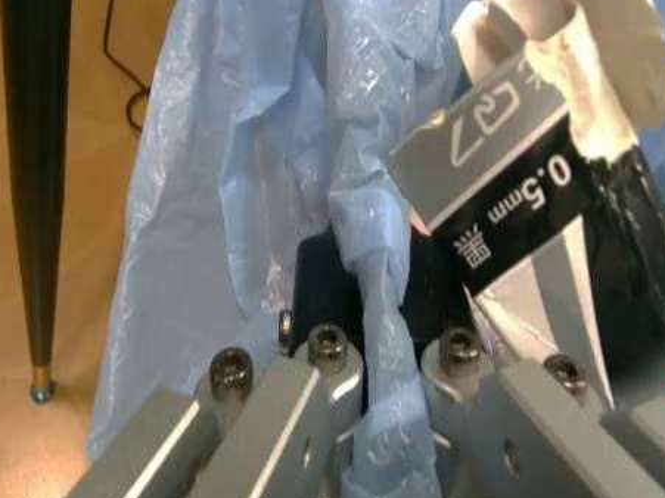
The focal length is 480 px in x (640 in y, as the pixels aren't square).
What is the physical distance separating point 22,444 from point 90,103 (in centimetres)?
49.1

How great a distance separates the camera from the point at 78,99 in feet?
3.044

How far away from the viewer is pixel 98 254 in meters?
0.835

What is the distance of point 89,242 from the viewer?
32.95 inches

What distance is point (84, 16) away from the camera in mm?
999

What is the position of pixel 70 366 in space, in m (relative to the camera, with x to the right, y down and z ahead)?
(-0.420, 0.140, 0.758)

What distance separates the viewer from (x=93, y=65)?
0.965m

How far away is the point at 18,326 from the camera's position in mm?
754

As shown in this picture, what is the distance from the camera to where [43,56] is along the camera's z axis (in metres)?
0.347

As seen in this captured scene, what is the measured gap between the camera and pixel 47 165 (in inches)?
16.16

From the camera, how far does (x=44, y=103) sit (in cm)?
37.1

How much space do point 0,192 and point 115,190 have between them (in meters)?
0.185

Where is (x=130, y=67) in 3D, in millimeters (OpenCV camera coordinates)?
(-429, -290, 993)

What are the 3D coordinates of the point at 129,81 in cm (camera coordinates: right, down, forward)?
(-42.5, -26.2, 97.7)
